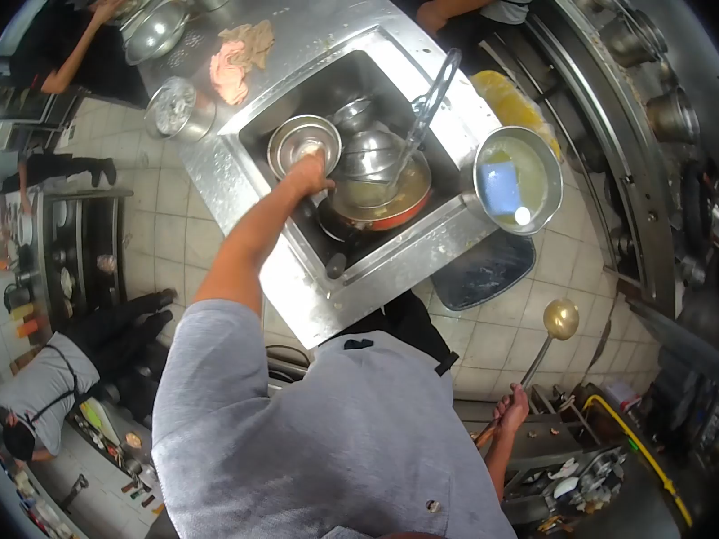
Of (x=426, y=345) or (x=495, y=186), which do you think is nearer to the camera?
(x=495, y=186)

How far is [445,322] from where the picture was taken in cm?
149.7

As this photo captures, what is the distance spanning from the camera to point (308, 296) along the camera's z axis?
596 mm

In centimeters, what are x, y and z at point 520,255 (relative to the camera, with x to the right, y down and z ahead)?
(64.9, -5.7, 97.9)

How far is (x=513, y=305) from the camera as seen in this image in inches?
57.17

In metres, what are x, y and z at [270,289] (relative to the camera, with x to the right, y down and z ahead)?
(-0.200, 0.044, 0.597)

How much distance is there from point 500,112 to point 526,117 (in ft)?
0.316

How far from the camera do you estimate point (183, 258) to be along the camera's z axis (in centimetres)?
153.0

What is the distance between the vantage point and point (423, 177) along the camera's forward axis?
0.745m

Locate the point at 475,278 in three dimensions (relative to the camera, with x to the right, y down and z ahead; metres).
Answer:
(0.467, 0.035, 1.049)

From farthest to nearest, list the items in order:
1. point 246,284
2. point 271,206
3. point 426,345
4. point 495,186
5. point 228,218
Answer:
point 426,345 > point 228,218 > point 495,186 > point 271,206 > point 246,284

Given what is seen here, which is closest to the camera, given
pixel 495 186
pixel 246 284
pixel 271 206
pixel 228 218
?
pixel 246 284

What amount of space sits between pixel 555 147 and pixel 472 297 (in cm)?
65.4

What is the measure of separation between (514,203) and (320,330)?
492mm

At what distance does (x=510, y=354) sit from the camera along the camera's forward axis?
1.557 meters

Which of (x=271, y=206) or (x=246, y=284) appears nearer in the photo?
(x=246, y=284)

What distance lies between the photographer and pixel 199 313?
0.239m

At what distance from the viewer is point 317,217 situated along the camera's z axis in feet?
2.512

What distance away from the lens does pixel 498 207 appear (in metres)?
0.468

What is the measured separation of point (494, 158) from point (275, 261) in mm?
500

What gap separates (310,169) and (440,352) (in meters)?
0.536

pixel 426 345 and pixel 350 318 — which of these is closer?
pixel 350 318

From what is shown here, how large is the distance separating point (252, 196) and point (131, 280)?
72.66 inches
